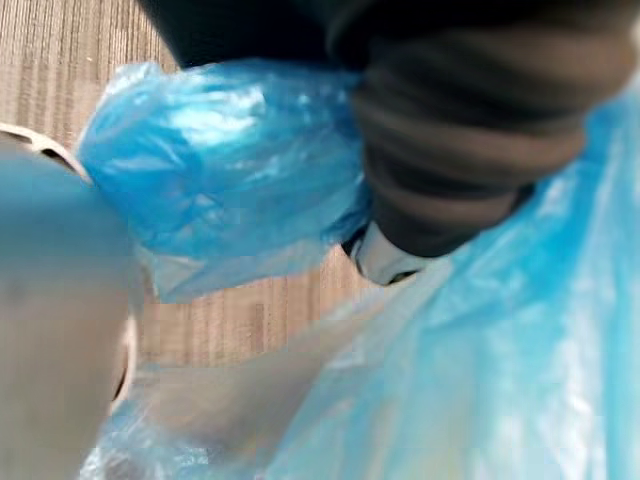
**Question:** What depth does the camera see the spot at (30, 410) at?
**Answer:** The camera is 2.8 inches from the spot at (30, 410).

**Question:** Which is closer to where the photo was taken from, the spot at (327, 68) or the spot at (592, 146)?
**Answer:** The closer one is the spot at (327, 68).

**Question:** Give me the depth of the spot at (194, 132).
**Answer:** 2.5 inches, roughly.

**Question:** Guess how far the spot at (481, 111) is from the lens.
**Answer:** Roughly 1.8 inches.

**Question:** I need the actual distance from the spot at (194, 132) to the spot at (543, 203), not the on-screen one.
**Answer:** Somewhere around 5.0 inches.

